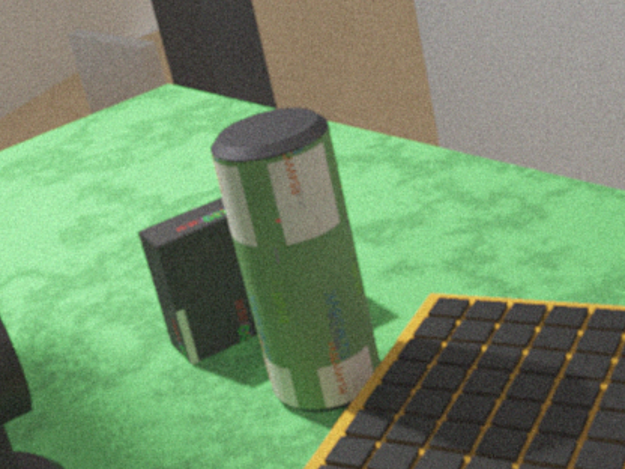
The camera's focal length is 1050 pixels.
How much larger is the depth of the point at [547, 218] than that of the point at [478, 376]?
Answer: 0.159 meters
Need the closer of the point at [223, 251] and the point at [238, 223] to the camera.
Answer: the point at [238, 223]
how far away is the can at [298, 256] from the camera in this shot
Answer: 0.453 meters
How far off is the point at [478, 376] from the can at [298, 256]?
Answer: 0.094 meters
distance from camera to the point at [377, 370]?
Answer: 0.488 meters
